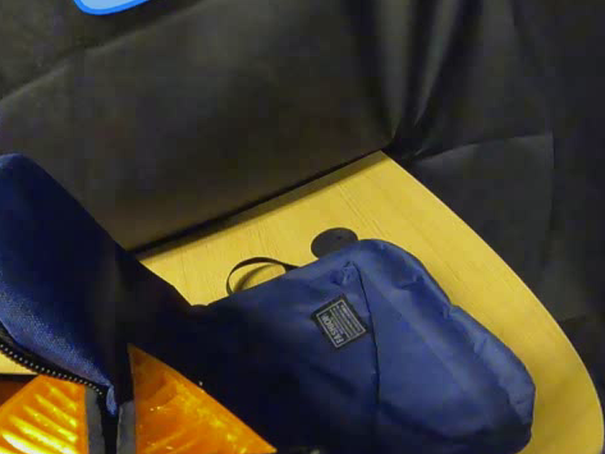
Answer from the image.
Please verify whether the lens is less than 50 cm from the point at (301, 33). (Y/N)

Y

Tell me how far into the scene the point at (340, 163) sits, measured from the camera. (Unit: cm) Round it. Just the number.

55

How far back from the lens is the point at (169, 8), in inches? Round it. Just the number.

12

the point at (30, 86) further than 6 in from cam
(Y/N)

Y

